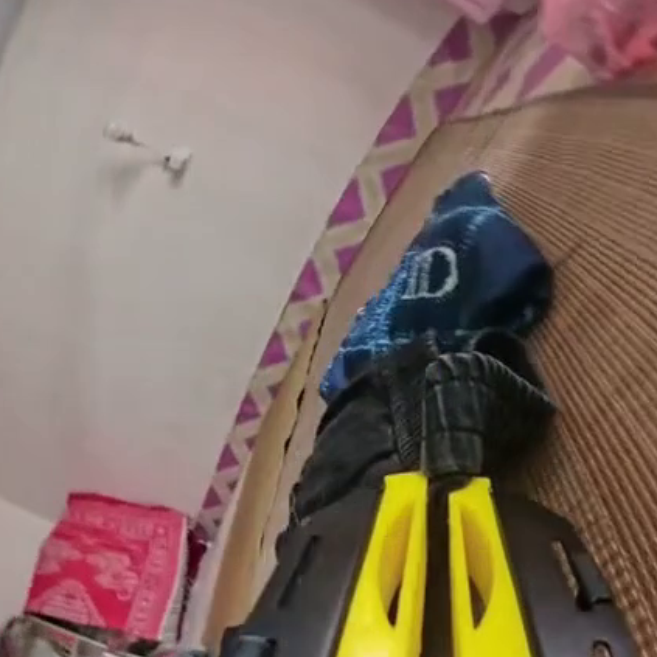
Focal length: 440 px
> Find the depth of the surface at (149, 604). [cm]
245.0 cm
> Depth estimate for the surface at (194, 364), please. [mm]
2488 mm
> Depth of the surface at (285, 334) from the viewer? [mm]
2364 mm
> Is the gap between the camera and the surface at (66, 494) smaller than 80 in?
no
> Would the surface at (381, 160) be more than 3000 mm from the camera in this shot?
no
